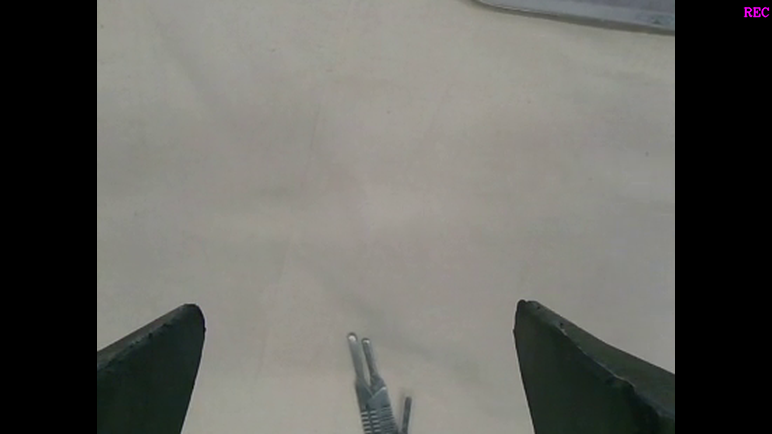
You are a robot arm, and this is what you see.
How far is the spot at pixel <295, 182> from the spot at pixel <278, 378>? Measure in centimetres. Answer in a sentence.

The actual distance between the spot at pixel <295, 182> and the spot at pixel <278, 378> is close to 10.7 cm.

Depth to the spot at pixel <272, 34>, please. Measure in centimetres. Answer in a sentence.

The spot at pixel <272, 34> is at a depth of 26.1 cm.

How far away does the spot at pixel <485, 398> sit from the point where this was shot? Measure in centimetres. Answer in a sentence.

The spot at pixel <485, 398> is at a depth of 31.0 cm.

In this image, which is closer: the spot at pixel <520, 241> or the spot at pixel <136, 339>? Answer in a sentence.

In the comparison between the spot at pixel <520, 241> and the spot at pixel <136, 339>, the closer to the camera is the spot at pixel <136, 339>.

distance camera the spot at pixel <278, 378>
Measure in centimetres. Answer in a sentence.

By my estimate, the spot at pixel <278, 378> is 29.4 cm from the camera.

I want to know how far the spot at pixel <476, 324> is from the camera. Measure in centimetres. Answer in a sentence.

The distance from the camera to the spot at pixel <476, 324> comes out to 30.1 cm.

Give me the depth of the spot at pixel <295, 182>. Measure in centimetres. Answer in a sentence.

Looking through the camera, the spot at pixel <295, 182> is about 27.5 cm away.

